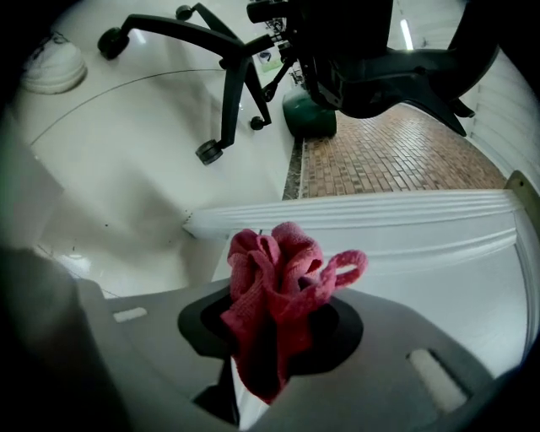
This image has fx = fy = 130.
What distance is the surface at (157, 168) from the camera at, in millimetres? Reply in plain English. Along the camera's viewing axis, the surface at (157, 168) is 207 mm out.
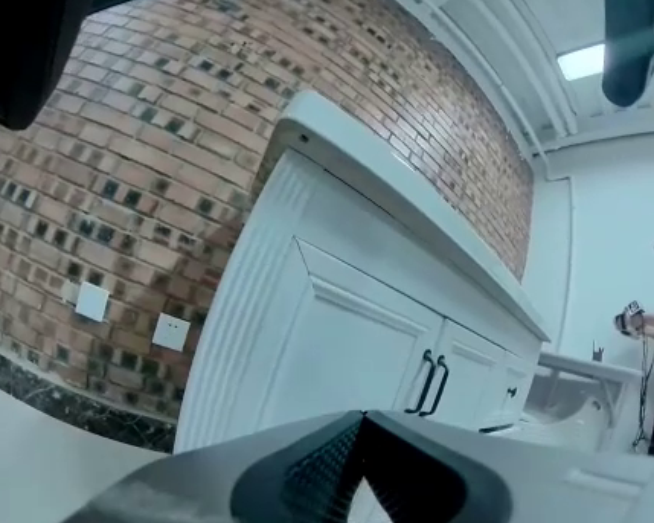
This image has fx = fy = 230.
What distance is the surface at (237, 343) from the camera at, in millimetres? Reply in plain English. Along the camera's viewing axis, the surface at (237, 343) is 220 mm out.
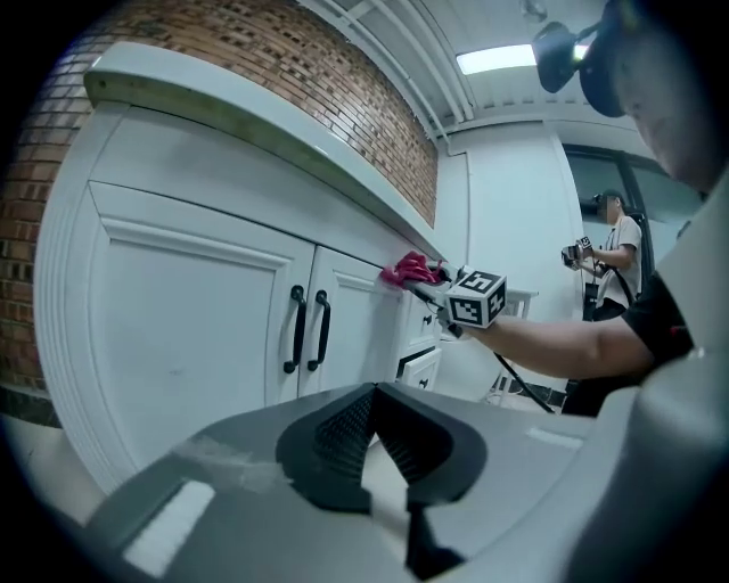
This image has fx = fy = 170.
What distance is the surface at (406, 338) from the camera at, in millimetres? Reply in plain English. Along the camera's viewing axis, the surface at (406, 338) is 472 mm out.
